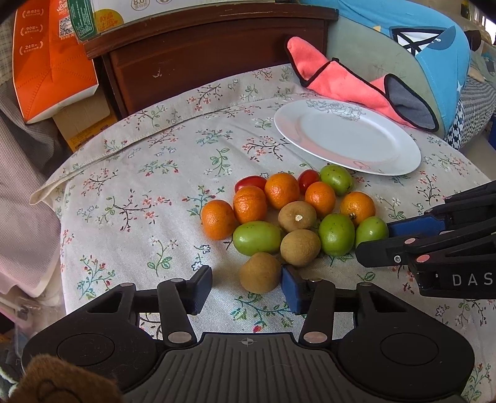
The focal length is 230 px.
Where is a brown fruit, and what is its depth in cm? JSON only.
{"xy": [260, 272], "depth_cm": 14.8}
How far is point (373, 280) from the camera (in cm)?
15.7
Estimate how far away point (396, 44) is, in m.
0.275
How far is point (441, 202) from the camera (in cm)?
20.1
